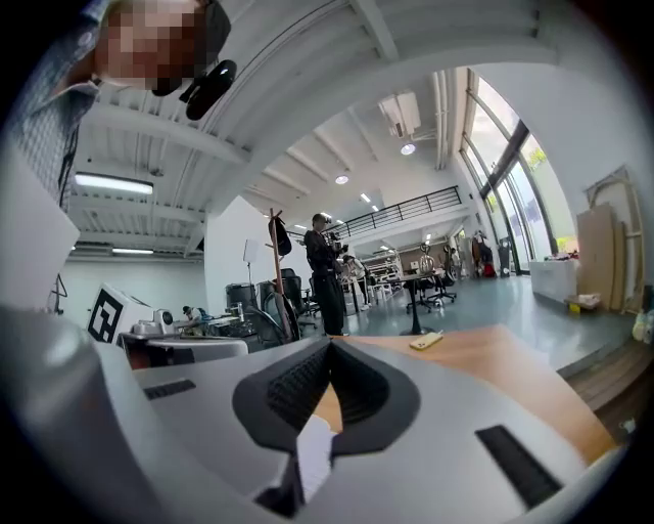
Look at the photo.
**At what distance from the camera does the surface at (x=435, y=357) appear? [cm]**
46.1

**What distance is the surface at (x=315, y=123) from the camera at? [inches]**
48.3

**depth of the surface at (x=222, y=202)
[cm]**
226.2

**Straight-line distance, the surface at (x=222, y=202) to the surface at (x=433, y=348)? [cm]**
322.5

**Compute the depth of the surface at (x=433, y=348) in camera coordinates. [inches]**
20.8

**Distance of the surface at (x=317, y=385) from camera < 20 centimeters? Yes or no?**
yes

